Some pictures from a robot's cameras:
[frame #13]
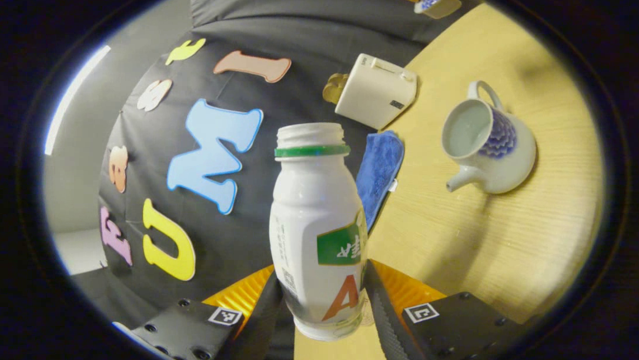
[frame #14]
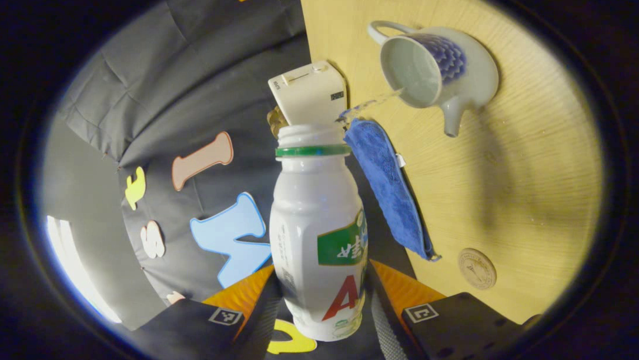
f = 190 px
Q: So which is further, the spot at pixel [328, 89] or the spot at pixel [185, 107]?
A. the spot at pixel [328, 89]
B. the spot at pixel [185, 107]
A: B
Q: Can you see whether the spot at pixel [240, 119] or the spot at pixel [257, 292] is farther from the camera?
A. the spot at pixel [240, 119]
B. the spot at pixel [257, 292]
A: A
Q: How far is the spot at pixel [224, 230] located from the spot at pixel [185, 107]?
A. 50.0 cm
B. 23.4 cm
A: A
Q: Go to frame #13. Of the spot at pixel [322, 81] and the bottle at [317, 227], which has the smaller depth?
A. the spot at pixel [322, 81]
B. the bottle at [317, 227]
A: B
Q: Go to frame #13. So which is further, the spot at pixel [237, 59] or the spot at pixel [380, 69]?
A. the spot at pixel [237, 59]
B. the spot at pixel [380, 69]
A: A
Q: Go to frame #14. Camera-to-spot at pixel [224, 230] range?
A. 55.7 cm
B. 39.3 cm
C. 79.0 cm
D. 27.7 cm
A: A
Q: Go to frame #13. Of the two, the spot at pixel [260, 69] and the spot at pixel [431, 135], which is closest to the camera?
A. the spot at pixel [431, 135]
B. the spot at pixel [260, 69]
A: A
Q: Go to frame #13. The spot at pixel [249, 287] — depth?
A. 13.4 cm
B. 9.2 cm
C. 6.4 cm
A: B
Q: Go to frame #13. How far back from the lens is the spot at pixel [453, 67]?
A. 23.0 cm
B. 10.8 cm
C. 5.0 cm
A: A
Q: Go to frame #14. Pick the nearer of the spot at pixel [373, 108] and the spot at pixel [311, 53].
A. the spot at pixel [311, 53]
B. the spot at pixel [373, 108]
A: B
